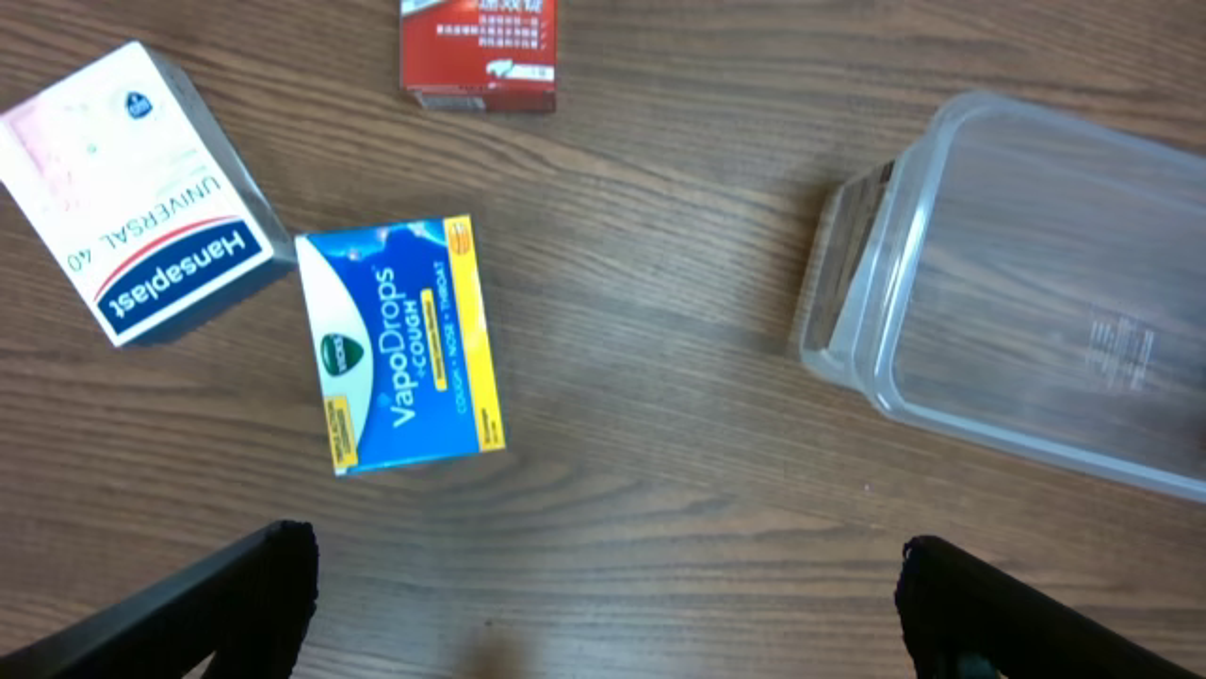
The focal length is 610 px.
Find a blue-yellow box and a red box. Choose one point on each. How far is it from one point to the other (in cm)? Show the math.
Blue-yellow box: pixel (396, 308), depth ≈ 28.2 cm
Red box: pixel (479, 44), depth ≈ 27.7 cm
Offset across the image ≈ 12.6 cm
Depth offset = 28.2 - 27.7 = 0.5 cm
Total distance = √(offset across the image² + depth offset²) = √(12.6² + 0.5²) = 12.6 cm
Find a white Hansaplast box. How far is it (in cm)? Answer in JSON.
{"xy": [123, 172], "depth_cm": 26.0}
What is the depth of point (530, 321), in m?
0.32
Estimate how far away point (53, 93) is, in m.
0.26
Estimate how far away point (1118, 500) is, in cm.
35.9
